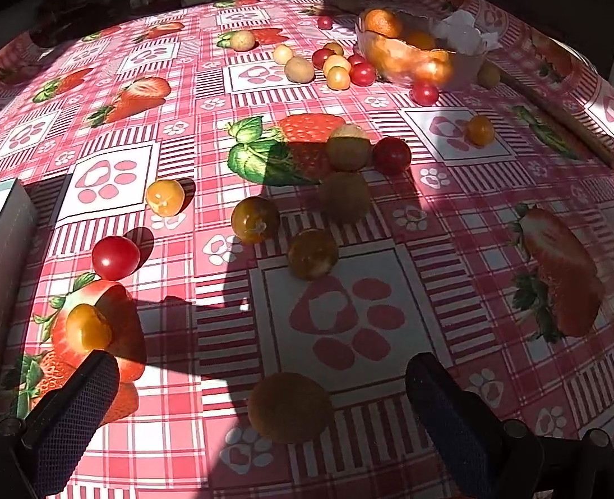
Looking at the red tomato at (115, 257) and the spot at pixel (205, 36), the one further back is the spot at pixel (205, 36).
The estimated depth of the yellow tomato at (88, 328) from the camera is 12 centimeters.
Out of the spot at pixel (437, 57) and the round yellow-brown fruit at (290, 407), closest to the camera is the round yellow-brown fruit at (290, 407).
Looking through the camera, the bowl at (414, 63) is about 23 centimeters away.
